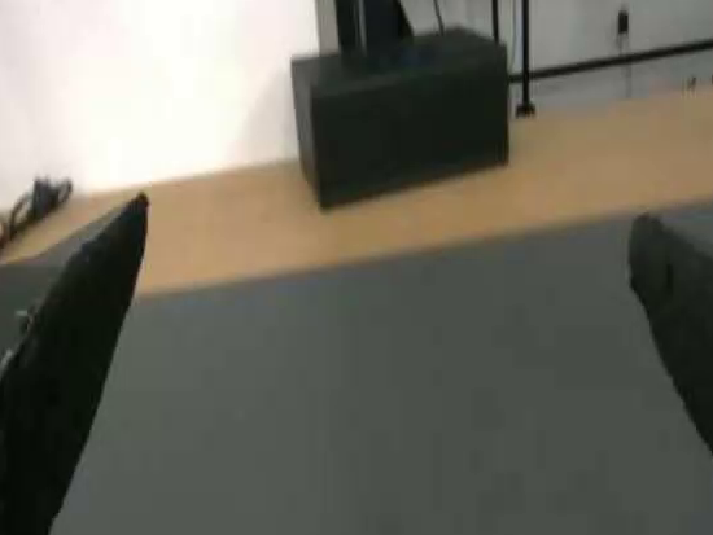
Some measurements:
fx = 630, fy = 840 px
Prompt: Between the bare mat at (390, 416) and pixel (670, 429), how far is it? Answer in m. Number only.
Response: 0.146

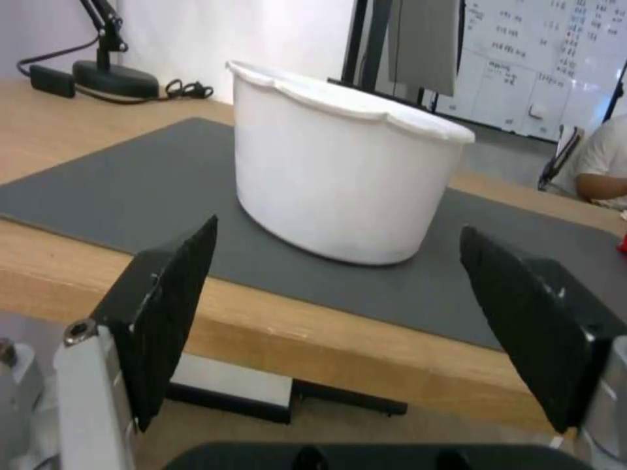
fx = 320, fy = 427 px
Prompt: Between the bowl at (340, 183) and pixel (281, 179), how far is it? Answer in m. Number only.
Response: 0.044

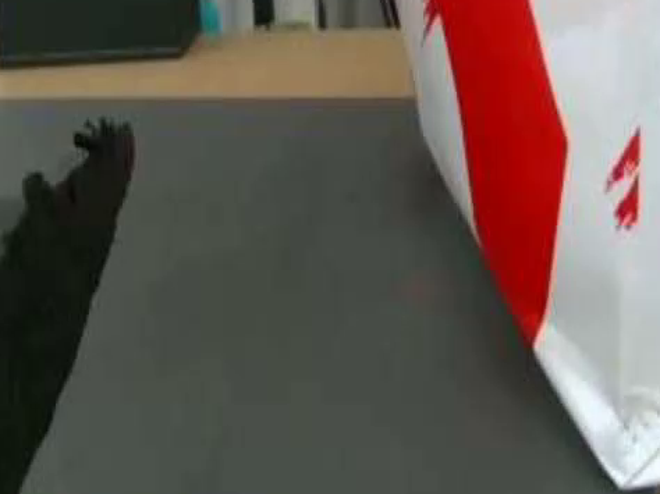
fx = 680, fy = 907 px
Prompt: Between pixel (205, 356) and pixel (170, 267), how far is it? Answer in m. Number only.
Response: 0.075

